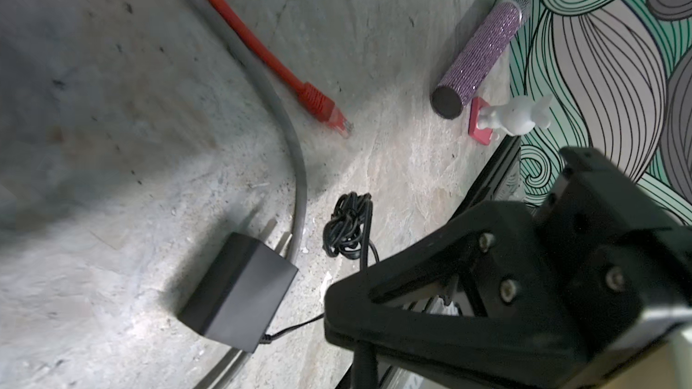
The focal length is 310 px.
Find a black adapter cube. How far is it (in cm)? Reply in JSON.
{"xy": [229, 310], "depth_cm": 15.2}
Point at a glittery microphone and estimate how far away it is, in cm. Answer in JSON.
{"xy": [456, 87], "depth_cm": 30.6}
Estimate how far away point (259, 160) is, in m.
0.177
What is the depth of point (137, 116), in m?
0.129
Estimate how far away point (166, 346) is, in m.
0.151
